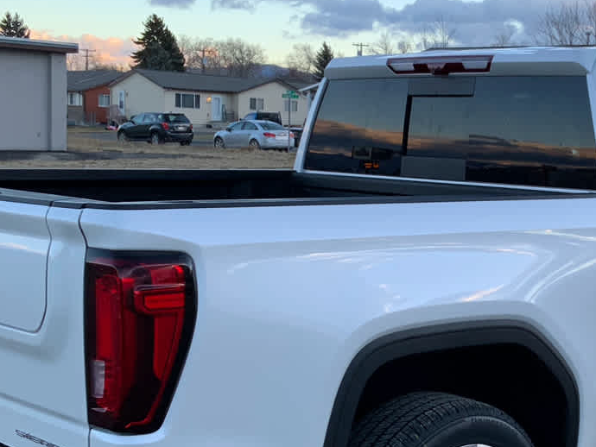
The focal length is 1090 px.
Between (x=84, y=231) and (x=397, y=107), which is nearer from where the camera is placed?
(x=84, y=231)

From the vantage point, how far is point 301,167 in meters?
5.25

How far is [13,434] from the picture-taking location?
289cm

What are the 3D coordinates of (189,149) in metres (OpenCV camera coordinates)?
(-4.46, -3.07, 46.63)

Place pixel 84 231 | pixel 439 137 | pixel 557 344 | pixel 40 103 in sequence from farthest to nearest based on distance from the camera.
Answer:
pixel 40 103 > pixel 439 137 > pixel 557 344 > pixel 84 231

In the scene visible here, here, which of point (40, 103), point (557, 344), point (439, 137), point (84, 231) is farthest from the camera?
point (40, 103)

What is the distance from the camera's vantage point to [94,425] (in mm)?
2629

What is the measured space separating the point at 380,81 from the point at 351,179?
46 cm

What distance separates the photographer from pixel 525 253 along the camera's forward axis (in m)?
3.28

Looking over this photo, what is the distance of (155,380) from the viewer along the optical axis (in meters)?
2.57

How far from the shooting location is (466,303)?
122 inches

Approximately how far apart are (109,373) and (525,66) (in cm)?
225

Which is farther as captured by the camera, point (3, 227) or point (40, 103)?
point (40, 103)

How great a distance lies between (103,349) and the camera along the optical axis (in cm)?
257

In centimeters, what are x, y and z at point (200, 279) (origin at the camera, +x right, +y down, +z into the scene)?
(-22, 13, 258)

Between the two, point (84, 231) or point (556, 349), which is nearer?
point (84, 231)

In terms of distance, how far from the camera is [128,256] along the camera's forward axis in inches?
100

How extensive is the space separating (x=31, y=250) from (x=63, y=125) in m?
39.4

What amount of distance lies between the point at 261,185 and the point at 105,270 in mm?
2752

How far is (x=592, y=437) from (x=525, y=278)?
0.69 metres

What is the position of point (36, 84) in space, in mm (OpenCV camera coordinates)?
(-9116, -4858, 40122)

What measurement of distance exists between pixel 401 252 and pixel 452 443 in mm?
584

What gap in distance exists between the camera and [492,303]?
3158 mm
